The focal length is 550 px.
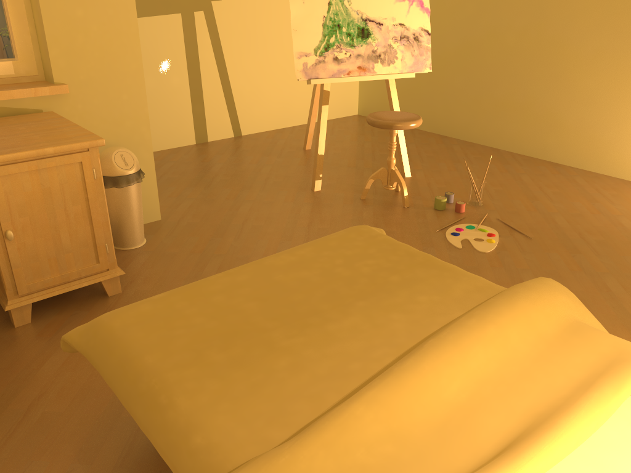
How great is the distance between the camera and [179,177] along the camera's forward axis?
401 centimetres

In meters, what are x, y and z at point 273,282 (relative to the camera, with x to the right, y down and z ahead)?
(-0.13, 0.15, 1.75)

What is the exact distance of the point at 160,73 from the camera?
4.43 meters

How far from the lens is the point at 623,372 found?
1299 millimetres

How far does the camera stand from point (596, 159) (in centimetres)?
417

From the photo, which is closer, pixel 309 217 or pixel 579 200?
pixel 309 217

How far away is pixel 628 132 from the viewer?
395 cm

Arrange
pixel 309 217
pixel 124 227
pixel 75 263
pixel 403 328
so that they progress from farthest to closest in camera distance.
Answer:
pixel 309 217
pixel 124 227
pixel 75 263
pixel 403 328

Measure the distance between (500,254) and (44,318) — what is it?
87.5 inches

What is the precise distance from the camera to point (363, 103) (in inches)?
232

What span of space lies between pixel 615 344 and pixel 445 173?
9.15ft

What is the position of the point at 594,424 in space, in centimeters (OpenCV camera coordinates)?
(59, 40, 116)

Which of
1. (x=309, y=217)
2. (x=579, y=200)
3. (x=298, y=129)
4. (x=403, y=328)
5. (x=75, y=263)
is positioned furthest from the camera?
(x=298, y=129)

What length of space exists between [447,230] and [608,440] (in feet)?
6.64

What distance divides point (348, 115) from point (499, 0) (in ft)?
6.48

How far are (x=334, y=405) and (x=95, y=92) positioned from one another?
2252 millimetres

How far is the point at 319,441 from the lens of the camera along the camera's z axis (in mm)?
1074

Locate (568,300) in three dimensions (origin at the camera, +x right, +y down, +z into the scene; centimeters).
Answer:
(75, 19, 163)

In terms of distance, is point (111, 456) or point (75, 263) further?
point (75, 263)

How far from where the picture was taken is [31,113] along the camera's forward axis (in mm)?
2640

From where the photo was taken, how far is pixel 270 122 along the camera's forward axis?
529 cm

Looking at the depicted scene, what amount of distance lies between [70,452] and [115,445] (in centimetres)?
13

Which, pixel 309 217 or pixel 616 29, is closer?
pixel 309 217
